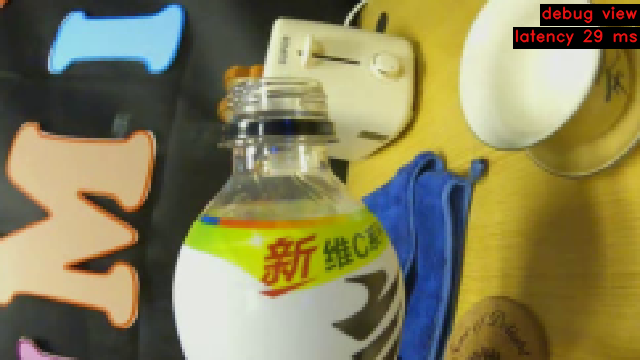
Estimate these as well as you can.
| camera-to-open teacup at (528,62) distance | 15.3 cm |
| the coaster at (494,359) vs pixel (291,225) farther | the coaster at (494,359) |
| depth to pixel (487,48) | 16.8 cm |
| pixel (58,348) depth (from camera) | 49.7 cm |
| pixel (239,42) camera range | 68.5 cm |
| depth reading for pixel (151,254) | 58.2 cm |
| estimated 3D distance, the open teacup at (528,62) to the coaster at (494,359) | 18.5 cm |
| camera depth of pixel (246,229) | 7.7 cm |
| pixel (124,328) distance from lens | 53.8 cm |
